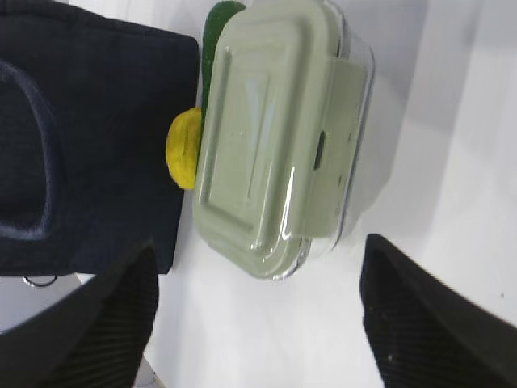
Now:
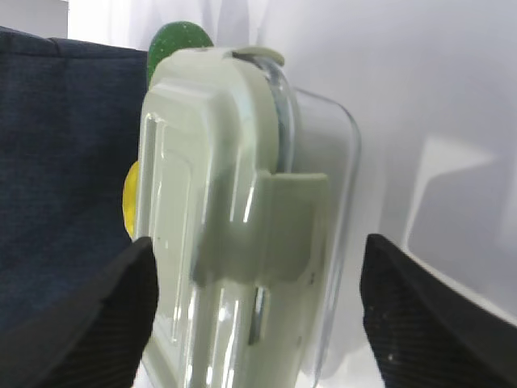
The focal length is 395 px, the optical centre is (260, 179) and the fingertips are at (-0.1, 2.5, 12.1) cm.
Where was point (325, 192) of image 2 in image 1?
[362, 78]
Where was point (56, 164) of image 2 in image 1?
[113, 115]
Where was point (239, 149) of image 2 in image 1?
[314, 43]
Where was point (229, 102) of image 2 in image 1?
[306, 19]
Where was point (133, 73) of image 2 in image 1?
[171, 49]
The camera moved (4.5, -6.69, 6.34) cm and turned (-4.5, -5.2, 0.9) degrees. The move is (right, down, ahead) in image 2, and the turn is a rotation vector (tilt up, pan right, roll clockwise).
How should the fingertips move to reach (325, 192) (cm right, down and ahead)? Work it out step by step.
Same point in image 1: (362, 78)
Lens distortion: small
Corrected for the turn = (362, 78) rotated by (4.5, 5.2, -0.9) degrees = (402, 39)
Shift in y = 39 - 192 = -153 px
Pixels from centre = 39 - 179 = -140 px
Depth = (focal length * move down - pixels from centre * move ahead) / shift = (395 * (-6.69) - (-140) * 6.34) / (-153) = (-2642.55 - (-887.6)) / (-153) = -1754.95 / (-153) = 11.5 cm
Right of the camera = (x - centre x) * depth / focal length = (325 - 260) * 11.5 / 395 = 1.9 cm
Down from the camera = (y - centre y) * depth / focal length = (192 - 179) * 11.5 / 395 = 0.4 cm
From the fingertips = (right, down, depth) - fingertips = (1.9, 0.4, 11.5) - (-0.1, 2.5, 12.1) = (2.0, -2.1, -0.6) cm
Is that point where the fingertips would close? no
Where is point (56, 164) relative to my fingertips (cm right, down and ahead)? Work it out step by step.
Same point in image 1: (113, 115)
Lens distortion: small
Corrected for the turn = (113, 115) rotated by (4.5, 5.2, -0.9) degrees = (149, 87)
Shift in x = 149 - 56 = 93 px
Pixels from centre = 149 - 260 = -111 px
Depth = (focal length * move right - pixels from centre * move ahead) / shift = (395 * 4.5 - (-111) * 6.34) / 93 = (1777.5 - (-703.74)) / 93 = 2481.24 / 93 = 26.7 cm
Right of the camera ≈ -13.6 cm
Down from the camera ≈ -1.0 cm
From the fingertips = (right, down, depth) - fingertips = (-13.6, -1.0, 26.7) - (-0.1, 2.5, 12.1) = (-13.5, -3.5, 14.6) cm
Is that point where the fingertips would close? no
